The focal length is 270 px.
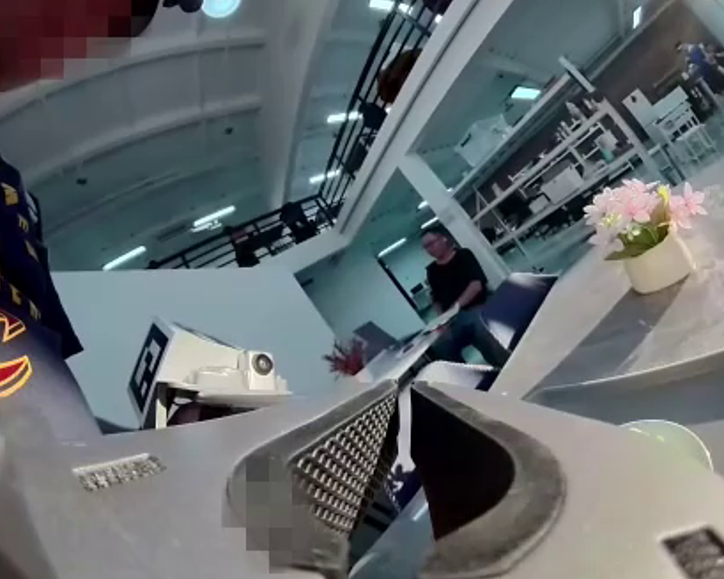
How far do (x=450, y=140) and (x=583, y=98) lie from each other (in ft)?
7.04

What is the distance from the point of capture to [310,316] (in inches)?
117.98

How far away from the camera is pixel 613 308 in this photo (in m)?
0.38

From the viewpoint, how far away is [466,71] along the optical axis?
2018mm

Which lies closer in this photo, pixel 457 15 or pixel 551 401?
pixel 551 401

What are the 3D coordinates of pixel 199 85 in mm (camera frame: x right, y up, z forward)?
(-2403, 2715, 2892)

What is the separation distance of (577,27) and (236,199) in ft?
21.10

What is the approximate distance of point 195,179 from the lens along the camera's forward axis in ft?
13.93

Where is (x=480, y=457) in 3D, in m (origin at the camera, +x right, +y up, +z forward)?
(0.032, -0.050, 0.067)

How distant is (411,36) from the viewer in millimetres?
2297

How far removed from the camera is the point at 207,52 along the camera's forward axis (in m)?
2.52

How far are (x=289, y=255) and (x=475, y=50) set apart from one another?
12.668 ft

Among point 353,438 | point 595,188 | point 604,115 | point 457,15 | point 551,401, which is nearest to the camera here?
point 353,438

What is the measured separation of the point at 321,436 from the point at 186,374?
0.420 ft

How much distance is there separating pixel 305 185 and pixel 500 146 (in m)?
3.74

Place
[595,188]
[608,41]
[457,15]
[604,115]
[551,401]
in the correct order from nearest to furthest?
[551,401] → [604,115] → [457,15] → [595,188] → [608,41]

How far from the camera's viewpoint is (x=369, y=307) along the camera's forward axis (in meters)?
4.55

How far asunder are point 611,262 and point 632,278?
0.22 m

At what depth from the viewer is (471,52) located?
1755mm

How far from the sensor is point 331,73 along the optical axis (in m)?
3.20

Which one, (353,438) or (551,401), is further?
(551,401)

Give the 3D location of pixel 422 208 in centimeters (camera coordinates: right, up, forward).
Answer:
(111.3, 152.4, 476.2)

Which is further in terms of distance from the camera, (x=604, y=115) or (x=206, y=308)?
(x=206, y=308)
